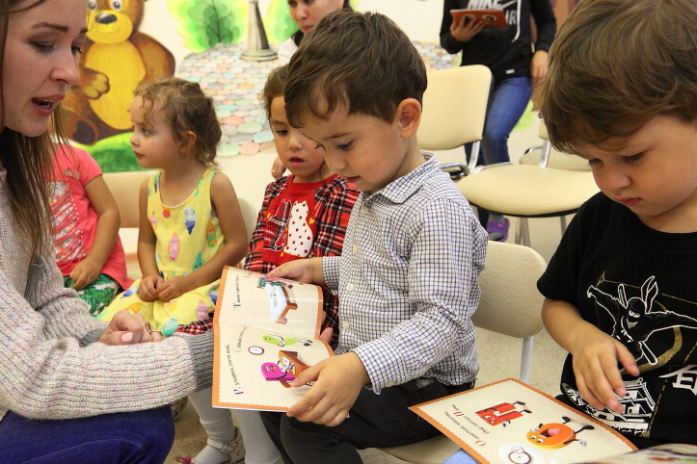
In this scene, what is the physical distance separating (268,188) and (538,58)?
1.50 m

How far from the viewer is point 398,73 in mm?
1026

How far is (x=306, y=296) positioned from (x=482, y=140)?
175 cm

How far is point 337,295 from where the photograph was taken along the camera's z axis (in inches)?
49.6

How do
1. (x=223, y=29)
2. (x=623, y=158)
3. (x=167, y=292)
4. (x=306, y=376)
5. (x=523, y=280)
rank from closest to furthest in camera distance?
(x=623, y=158)
(x=306, y=376)
(x=523, y=280)
(x=167, y=292)
(x=223, y=29)

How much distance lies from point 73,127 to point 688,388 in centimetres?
274

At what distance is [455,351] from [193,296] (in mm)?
749

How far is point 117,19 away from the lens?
110 inches

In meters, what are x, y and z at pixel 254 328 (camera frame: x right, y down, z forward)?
(-0.15, 0.16, 1.04)

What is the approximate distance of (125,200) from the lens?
2006mm

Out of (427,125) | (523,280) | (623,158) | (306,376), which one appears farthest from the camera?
(427,125)

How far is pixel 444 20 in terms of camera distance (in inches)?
108

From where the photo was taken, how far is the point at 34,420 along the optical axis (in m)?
0.97

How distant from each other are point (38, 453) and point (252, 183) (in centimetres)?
234

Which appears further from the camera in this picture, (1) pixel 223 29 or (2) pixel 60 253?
(1) pixel 223 29

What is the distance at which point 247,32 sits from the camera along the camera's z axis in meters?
3.02

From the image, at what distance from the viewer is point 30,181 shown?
109 centimetres

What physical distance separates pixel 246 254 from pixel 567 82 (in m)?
1.08

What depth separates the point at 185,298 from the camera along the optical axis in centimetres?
153

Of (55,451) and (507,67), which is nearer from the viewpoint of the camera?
(55,451)

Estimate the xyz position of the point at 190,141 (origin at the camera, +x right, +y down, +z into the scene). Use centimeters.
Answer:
(-42, -24, 170)

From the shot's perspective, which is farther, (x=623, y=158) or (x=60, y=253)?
(x=60, y=253)

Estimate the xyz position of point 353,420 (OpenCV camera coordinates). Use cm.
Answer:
(1, 29, 96)
